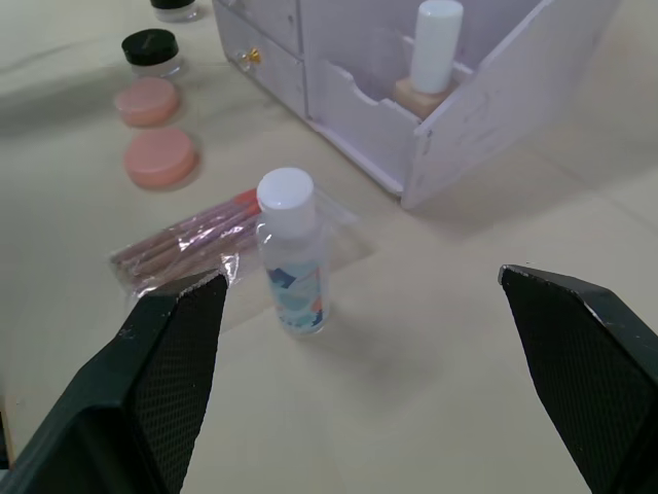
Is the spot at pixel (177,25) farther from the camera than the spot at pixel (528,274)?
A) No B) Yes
B

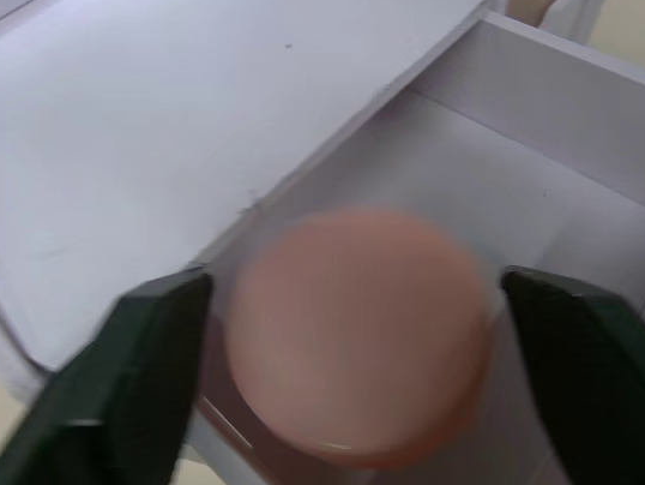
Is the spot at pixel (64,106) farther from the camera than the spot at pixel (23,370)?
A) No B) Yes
B

